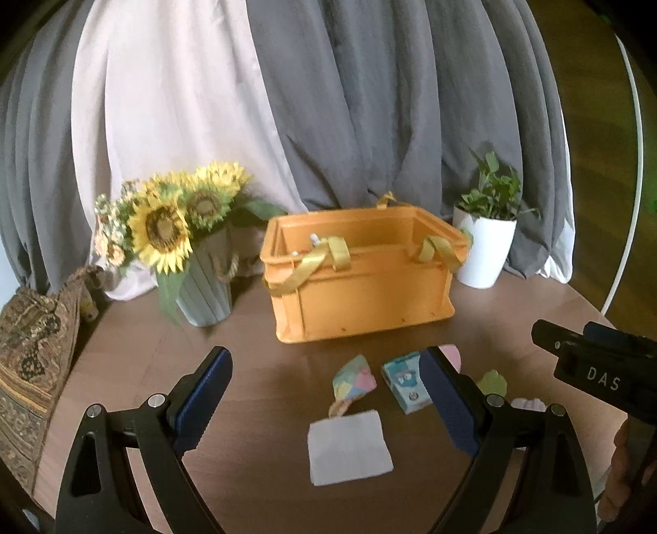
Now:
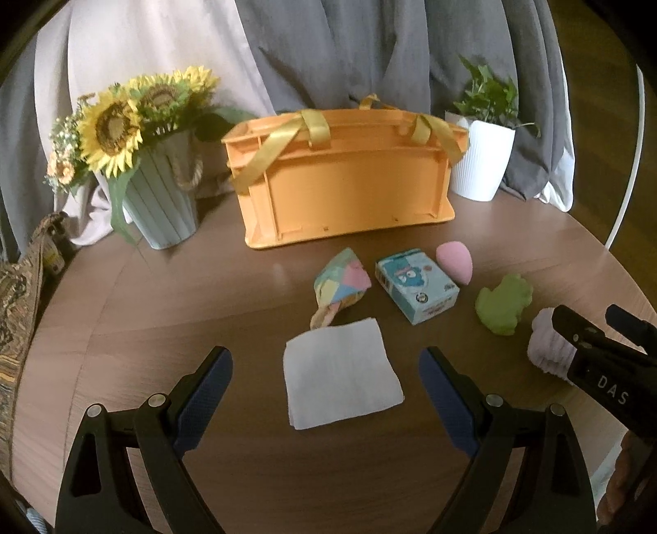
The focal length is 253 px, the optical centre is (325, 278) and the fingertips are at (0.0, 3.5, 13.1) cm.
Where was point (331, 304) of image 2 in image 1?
[345, 400]
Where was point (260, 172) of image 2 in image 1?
[293, 288]
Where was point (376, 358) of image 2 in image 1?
[375, 439]
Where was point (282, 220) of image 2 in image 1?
[308, 322]
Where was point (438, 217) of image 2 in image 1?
[440, 315]
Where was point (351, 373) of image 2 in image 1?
[356, 448]
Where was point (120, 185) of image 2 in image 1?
[170, 282]
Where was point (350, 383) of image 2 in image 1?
[356, 456]
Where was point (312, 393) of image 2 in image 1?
[328, 461]
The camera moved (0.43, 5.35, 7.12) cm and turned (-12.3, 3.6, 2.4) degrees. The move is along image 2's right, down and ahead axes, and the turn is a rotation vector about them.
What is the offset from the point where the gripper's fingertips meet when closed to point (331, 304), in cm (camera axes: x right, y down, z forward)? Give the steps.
In image 1: (345, 400)
Lens distortion: too large to triangulate
Depth by eye ≈ 20.6 cm
Right of the camera = (x - centre x) · depth / focal length = (331 - 325) · 20.6 / 253 = 0.5 cm
Down from the camera = (y - centre y) · depth / focal length = (304 - 278) · 20.6 / 253 = 2.1 cm
Offset = (right, down, depth) - fingertips = (0.5, 2.1, 20.6) - (0.0, 3.5, 13.1) = (0.5, -1.4, 7.5) cm
Would closing now pinch that exact spot? no
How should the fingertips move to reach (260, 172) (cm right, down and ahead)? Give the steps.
In image 1: (293, 288)
Lens distortion: too large to triangulate
Depth by eye ≈ 22.7 cm
Right of the camera ≈ -6.4 cm
Down from the camera ≈ -10.5 cm
Offset = (right, down, depth) - fingertips = (-6.4, -10.5, 22.7) - (0.0, 3.5, 13.1) = (-6.4, -14.0, 9.6) cm
Would closing now pinch that exact spot? no
